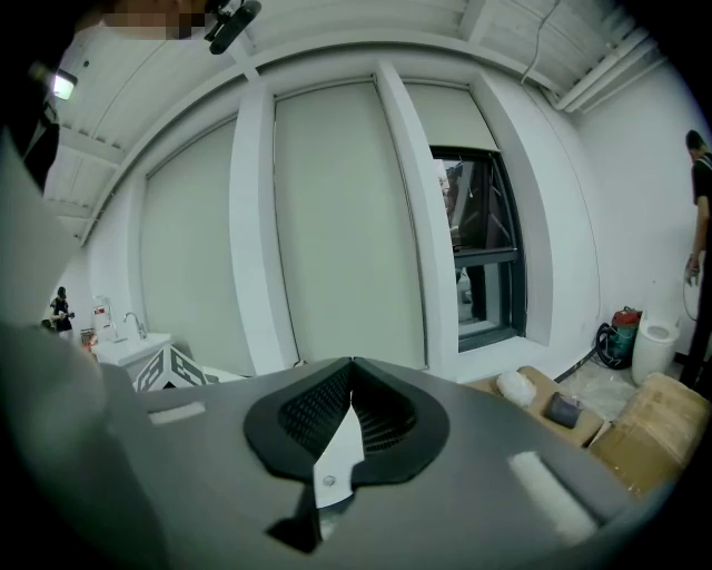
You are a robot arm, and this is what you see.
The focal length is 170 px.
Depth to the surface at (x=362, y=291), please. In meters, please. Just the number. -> 0.928
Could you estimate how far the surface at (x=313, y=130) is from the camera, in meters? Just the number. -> 0.889
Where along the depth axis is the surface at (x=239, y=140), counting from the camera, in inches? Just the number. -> 29.8
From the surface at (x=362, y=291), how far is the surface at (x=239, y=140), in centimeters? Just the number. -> 124.3
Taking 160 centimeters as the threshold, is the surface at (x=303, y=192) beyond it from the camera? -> Nope
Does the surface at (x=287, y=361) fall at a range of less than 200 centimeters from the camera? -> Yep
